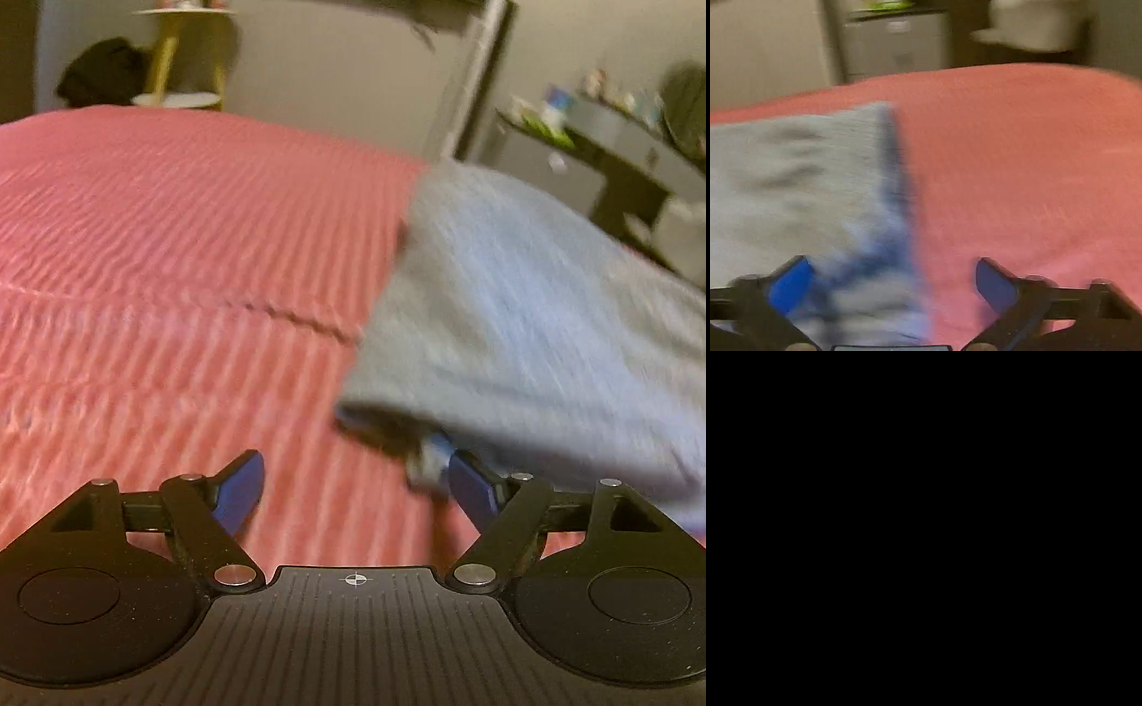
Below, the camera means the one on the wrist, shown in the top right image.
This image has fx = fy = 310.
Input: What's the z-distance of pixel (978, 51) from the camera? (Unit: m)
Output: 1.529 meters
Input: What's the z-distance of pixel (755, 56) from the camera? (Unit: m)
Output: 1.643 meters
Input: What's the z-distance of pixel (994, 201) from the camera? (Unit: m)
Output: 0.244 meters
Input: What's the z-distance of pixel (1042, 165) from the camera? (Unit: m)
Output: 0.280 meters
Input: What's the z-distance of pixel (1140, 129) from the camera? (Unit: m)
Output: 0.329 meters
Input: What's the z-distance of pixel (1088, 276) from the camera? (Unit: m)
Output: 0.179 meters
